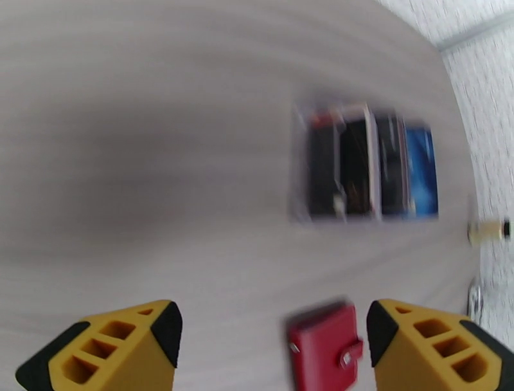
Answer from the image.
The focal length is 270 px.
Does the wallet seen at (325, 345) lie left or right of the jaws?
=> Right.
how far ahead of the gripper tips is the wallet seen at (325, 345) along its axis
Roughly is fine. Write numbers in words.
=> Six centimetres.
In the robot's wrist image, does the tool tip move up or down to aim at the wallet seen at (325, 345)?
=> Down.
